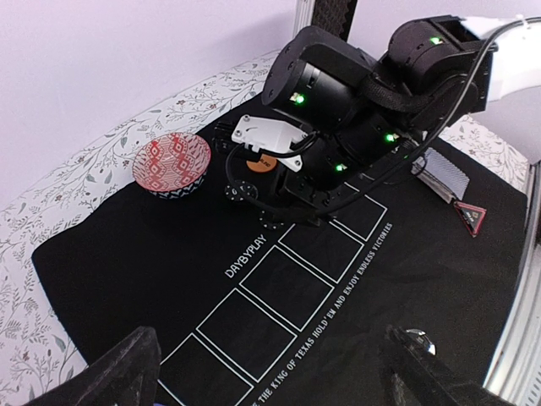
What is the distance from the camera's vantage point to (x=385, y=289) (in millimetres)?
337

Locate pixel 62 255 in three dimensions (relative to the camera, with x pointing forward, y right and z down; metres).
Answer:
(0.341, -0.298, 0.082)

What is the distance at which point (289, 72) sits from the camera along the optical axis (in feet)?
0.586

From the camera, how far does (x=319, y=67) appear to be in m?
0.176

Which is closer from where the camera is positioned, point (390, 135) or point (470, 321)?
point (390, 135)

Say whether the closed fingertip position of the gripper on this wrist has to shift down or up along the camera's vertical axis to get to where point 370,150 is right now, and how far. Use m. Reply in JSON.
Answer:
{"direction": "up", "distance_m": 0.092}

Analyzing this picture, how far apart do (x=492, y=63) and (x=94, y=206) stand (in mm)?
524

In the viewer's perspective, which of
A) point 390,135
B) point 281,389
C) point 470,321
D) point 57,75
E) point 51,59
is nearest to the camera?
point 390,135

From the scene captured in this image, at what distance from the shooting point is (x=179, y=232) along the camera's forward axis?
15.11 inches

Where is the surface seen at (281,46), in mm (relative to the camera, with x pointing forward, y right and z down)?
(725, 38, -426)

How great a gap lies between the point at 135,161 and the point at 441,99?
388mm

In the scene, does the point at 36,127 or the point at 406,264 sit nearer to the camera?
the point at 406,264

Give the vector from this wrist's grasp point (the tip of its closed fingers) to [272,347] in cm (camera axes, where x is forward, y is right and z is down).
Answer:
(20.4, 0.5, 11.5)

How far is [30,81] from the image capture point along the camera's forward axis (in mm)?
333

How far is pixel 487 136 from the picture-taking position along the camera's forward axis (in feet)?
1.763

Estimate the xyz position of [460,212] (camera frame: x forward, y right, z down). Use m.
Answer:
(0.404, 0.317, 0.022)

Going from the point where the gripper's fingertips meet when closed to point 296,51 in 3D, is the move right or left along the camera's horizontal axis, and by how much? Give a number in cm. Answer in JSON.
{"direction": "right", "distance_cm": 1.9}

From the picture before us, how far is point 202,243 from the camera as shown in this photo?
14.77 inches

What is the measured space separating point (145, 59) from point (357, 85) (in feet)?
1.515

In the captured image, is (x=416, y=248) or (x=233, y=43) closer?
(x=416, y=248)

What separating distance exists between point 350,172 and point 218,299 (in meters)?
0.211

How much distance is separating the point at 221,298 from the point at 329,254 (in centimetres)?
15.0

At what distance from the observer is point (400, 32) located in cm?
18.8

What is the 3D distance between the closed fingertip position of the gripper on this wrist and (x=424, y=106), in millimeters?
176

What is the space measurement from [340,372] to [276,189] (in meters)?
0.217

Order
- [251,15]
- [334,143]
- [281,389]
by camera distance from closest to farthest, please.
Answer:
1. [334,143]
2. [281,389]
3. [251,15]

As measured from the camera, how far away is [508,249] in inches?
14.34
